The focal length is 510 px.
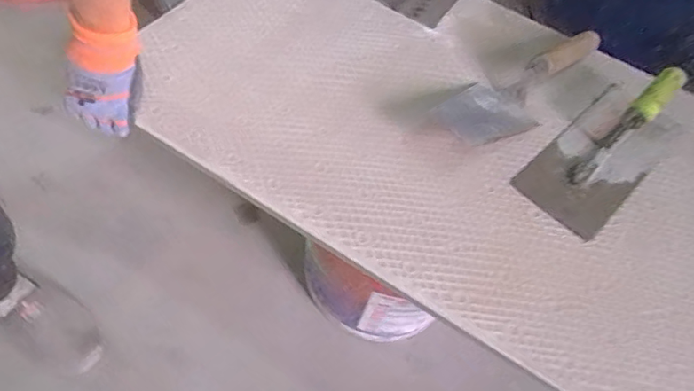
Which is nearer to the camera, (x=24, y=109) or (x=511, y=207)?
(x=511, y=207)

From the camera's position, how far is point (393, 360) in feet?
2.635

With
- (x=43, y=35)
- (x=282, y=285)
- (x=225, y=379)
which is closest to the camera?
(x=225, y=379)

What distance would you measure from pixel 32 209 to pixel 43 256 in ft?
0.368

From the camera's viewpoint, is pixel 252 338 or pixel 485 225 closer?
pixel 485 225

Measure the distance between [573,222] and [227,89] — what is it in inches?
16.83

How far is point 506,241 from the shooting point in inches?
21.11

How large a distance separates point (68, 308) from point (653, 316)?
0.791 m

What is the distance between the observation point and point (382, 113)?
62.9 centimetres

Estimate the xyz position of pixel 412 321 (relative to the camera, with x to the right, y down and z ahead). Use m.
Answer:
(0.096, 0.187, 0.755)

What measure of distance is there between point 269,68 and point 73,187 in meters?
0.535

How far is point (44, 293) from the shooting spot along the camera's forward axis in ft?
2.585

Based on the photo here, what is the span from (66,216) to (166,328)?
29.5 centimetres

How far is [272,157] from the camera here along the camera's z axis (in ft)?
1.858

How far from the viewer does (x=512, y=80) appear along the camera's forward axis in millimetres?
647

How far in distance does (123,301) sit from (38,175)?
32.7 cm

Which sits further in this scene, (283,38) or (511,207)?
(283,38)

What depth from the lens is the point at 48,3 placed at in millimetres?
1190

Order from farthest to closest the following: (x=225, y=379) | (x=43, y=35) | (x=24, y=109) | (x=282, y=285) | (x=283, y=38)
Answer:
(x=43, y=35)
(x=24, y=109)
(x=282, y=285)
(x=225, y=379)
(x=283, y=38)

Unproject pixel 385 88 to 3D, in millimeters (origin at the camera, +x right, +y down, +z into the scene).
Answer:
(49, -137, 653)

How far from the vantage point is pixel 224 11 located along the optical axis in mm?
705

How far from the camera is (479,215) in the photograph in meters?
0.552

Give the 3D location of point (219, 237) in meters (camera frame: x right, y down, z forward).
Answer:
(-0.233, 0.076, 0.923)
